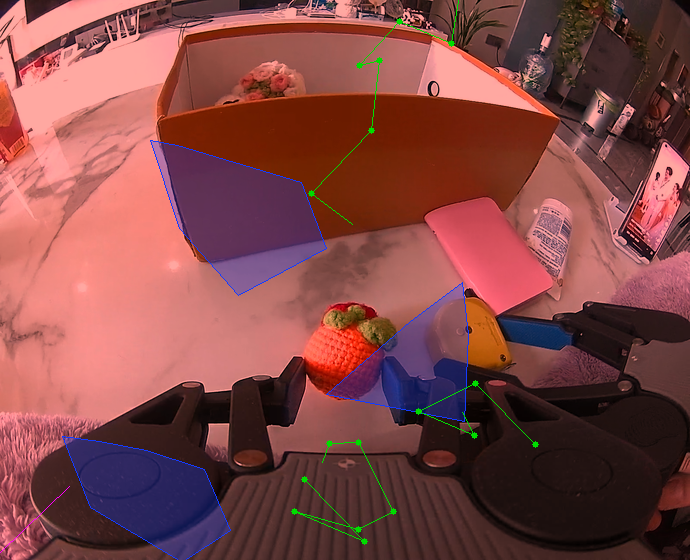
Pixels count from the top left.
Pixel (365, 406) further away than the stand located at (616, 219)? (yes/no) No
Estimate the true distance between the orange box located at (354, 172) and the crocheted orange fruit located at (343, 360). 11.5 cm
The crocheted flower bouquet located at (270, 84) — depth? 24.6 cm
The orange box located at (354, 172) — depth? 19.1 cm
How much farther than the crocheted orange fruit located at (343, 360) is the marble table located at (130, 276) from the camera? 5.6 cm
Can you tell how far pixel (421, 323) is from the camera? 21.2 cm
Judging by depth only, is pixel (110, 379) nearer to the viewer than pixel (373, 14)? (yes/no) Yes
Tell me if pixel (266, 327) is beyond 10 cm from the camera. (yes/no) Yes
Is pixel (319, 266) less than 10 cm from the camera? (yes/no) No
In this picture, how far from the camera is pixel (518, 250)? 23.3 cm
